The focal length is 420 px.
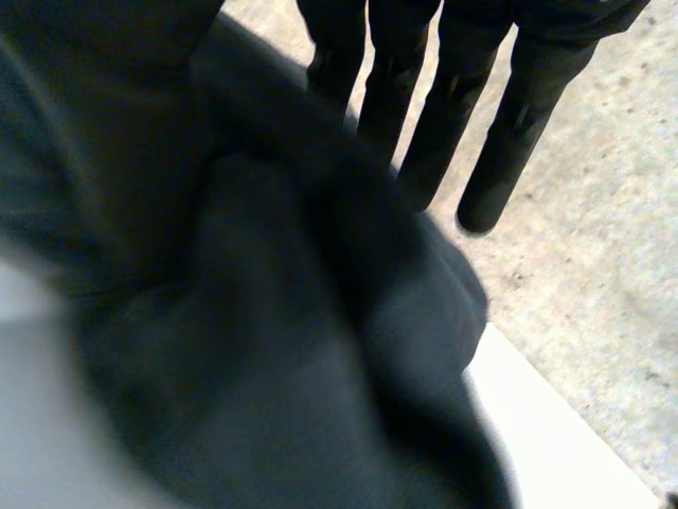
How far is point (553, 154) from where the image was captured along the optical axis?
0.586m

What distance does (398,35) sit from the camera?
12.9 centimetres

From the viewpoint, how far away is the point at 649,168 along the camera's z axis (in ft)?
1.773

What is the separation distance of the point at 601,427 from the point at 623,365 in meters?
0.092

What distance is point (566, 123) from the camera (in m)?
0.579

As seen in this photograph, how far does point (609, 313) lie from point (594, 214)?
13.5 cm

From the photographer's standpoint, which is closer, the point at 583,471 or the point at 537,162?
the point at 583,471

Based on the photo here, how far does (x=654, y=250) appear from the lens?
53.9 centimetres

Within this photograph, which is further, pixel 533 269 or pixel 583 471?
pixel 533 269

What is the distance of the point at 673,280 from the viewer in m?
0.531

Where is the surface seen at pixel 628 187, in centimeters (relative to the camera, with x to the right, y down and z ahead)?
(39.0, -8.5, 55.0)

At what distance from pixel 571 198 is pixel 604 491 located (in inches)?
14.37

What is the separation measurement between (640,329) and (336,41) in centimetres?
60.3

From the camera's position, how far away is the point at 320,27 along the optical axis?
0.413ft

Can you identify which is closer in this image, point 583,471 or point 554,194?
point 583,471

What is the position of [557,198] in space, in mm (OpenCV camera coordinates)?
(313, -74, 584)

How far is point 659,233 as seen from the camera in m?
0.536

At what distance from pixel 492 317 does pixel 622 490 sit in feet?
0.824

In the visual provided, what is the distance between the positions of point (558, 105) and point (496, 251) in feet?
0.730

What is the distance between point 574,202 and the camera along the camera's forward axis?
57.5 cm

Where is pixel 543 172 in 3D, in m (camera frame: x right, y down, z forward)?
(0.297, -0.112, 0.591)
